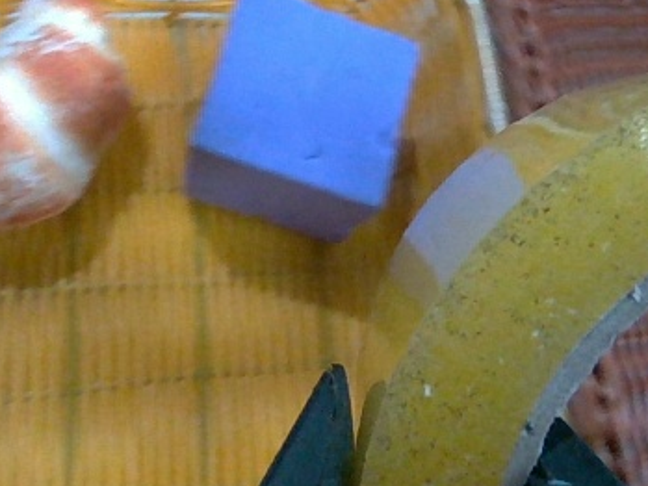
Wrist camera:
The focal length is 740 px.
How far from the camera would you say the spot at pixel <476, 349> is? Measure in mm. Approximately 74 mm.
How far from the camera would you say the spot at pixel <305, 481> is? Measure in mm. Approximately 74 mm.
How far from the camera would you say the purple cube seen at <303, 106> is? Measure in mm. Approximately 226 mm.
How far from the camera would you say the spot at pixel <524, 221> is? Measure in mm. Approximately 72 mm.
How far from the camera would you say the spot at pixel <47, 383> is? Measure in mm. Approximately 244 mm.
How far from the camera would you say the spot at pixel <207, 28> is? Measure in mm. Approximately 290 mm.
